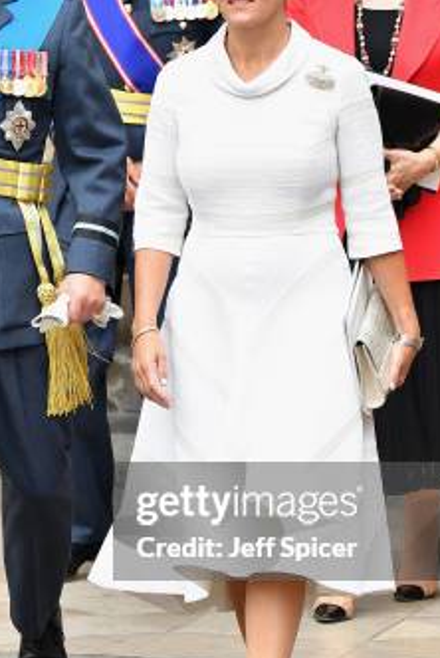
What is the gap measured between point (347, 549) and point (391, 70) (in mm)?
3402

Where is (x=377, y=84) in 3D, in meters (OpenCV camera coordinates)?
(0.39, -0.60, 15.27)

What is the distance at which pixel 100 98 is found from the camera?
13217mm

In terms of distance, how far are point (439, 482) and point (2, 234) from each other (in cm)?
310

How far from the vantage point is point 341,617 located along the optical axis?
15.5 metres

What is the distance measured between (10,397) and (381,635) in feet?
7.32

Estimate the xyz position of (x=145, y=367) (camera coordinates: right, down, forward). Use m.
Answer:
(-0.15, 0.08, 12.46)

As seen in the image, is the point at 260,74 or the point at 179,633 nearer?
the point at 260,74

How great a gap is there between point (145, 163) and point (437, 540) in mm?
3710

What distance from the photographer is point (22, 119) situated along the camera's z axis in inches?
513

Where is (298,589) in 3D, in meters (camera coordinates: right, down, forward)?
(0.16, 0.52, 12.32)

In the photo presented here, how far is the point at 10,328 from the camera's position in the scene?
511 inches

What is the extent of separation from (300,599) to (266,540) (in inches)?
5.8

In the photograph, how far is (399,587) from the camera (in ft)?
52.7

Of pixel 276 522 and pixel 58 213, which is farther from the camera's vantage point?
pixel 58 213

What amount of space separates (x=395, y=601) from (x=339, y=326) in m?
3.74

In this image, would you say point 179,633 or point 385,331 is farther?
point 179,633

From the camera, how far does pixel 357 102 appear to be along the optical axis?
12.5m

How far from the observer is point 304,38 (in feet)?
41.2

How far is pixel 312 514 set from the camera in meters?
12.2

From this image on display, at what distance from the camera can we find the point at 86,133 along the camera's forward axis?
1321 centimetres
